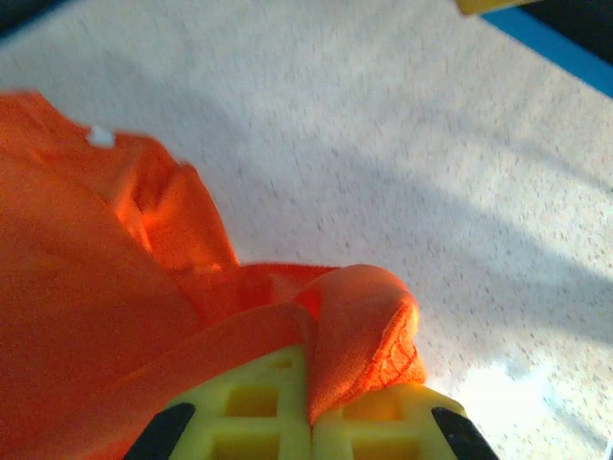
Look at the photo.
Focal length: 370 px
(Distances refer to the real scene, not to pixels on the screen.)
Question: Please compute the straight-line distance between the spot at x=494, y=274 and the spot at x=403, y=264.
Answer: About 0.094 metres.

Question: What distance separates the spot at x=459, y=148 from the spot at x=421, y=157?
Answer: About 0.049 metres.

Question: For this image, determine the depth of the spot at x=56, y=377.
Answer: About 0.251 metres.

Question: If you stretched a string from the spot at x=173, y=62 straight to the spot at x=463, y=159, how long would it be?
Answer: About 0.338 metres.

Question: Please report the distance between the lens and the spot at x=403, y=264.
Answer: About 0.358 metres.

